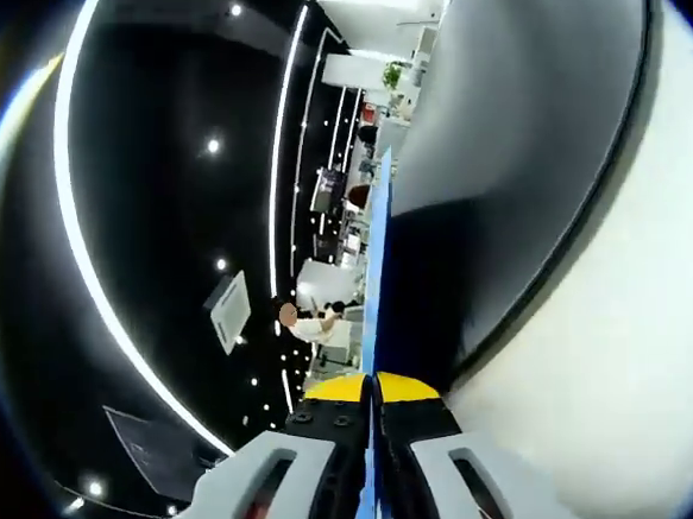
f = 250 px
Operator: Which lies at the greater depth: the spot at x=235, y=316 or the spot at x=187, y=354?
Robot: the spot at x=235, y=316
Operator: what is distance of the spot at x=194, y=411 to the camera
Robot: about 2.71 m
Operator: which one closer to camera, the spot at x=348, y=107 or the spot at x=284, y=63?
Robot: the spot at x=284, y=63
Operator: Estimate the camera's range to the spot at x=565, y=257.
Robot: about 0.07 m
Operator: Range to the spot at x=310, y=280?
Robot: about 5.45 m
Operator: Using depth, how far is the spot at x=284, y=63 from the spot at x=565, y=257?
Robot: about 4.64 m
